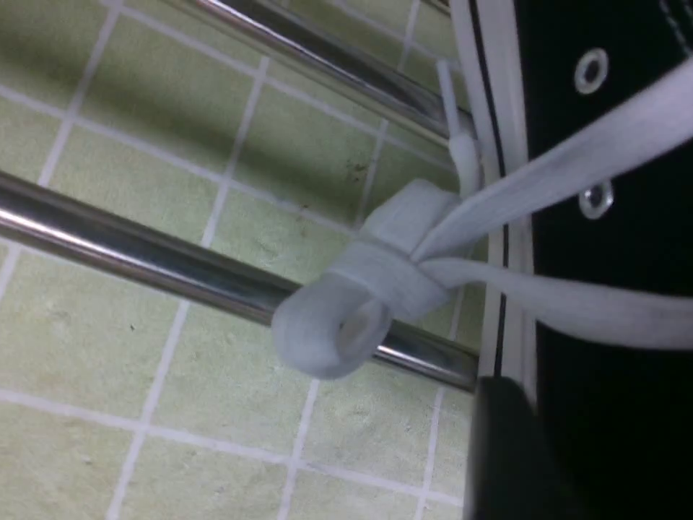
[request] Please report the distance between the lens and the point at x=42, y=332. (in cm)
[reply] 18.2 centimetres.
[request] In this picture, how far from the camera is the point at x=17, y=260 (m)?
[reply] 0.183 metres.
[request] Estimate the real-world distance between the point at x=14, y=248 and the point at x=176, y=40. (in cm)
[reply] 8.3 centimetres.
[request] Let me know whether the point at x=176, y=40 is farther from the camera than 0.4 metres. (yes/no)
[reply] No.
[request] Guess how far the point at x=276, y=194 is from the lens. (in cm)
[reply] 21.9 centimetres.
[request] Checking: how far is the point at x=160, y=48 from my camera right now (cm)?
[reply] 21.0 centimetres.
